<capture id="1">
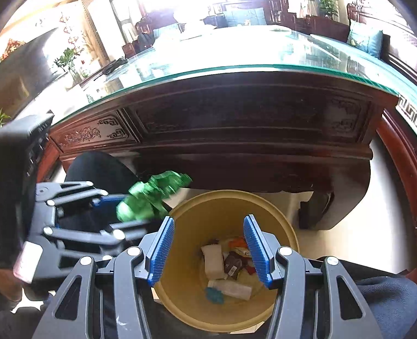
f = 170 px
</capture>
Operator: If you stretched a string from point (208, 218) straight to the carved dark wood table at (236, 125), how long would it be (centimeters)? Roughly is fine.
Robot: 24 cm
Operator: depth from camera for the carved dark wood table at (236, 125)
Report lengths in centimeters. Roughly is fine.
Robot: 26 cm
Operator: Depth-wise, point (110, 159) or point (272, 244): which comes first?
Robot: Point (272, 244)
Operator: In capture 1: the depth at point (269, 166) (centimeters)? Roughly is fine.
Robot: 29 cm
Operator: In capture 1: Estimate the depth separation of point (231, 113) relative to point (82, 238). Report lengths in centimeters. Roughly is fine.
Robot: 16 cm
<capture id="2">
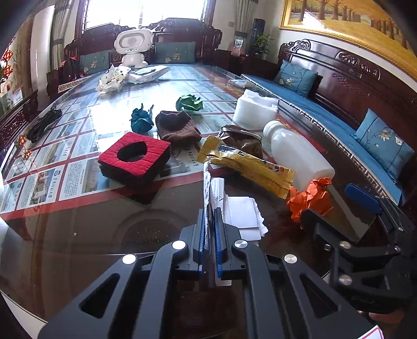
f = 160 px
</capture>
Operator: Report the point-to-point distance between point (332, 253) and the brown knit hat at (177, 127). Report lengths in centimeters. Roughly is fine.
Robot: 25 cm
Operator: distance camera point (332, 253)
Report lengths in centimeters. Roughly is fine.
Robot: 7 cm
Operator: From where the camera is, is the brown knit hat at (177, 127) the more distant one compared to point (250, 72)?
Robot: No
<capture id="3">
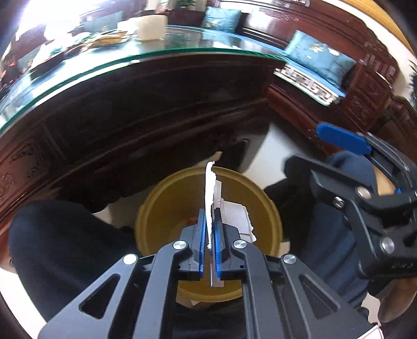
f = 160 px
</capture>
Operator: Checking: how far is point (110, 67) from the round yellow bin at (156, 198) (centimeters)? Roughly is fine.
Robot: 25 cm
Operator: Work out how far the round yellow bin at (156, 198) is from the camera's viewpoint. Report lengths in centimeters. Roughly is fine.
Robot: 30 cm
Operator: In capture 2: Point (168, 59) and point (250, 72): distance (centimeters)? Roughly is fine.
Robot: 100 cm
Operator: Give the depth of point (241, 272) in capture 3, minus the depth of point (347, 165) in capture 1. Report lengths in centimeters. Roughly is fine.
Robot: -17 cm
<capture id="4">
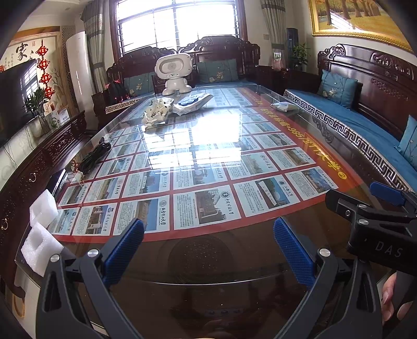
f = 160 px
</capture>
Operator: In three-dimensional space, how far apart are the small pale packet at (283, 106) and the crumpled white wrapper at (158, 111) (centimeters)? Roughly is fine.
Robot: 48 cm
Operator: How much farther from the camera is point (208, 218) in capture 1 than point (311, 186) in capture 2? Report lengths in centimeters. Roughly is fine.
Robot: 25 cm
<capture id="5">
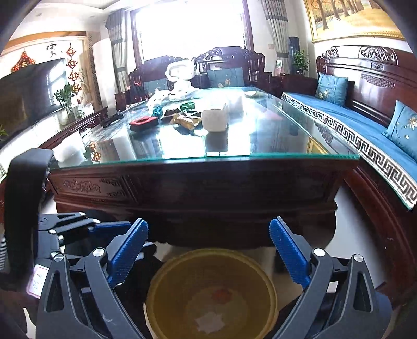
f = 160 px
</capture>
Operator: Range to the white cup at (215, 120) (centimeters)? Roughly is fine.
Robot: 30 cm
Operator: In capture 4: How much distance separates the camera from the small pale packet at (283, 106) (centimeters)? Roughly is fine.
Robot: 55 cm
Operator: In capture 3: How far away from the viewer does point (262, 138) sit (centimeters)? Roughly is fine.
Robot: 49 cm
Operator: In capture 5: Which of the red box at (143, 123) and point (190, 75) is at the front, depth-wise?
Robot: The red box at (143, 123)
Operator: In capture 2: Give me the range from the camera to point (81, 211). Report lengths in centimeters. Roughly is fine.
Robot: 13 cm
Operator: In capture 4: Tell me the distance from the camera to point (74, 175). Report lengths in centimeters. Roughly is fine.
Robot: 34 cm
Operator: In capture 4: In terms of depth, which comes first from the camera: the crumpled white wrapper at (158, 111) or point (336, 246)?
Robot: Point (336, 246)
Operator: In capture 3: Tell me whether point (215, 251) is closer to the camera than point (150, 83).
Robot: Yes
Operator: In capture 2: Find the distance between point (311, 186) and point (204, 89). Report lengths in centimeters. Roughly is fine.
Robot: 46 cm
